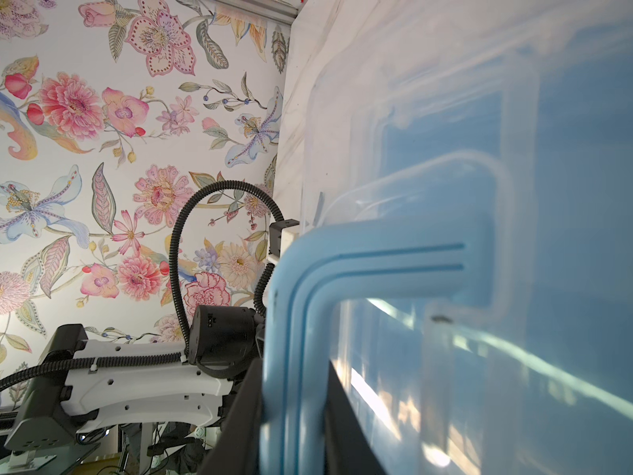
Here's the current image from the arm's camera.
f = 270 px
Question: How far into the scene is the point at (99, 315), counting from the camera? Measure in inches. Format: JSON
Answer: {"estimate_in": 26.0}

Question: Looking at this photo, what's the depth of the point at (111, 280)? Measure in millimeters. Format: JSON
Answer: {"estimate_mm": 652}

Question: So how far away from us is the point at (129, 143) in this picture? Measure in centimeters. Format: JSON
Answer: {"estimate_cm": 59.9}

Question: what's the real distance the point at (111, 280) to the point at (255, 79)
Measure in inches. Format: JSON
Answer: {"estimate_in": 24.8}

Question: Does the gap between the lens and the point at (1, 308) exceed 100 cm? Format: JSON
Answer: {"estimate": false}

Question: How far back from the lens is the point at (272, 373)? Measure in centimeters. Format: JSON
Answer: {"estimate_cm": 7.4}

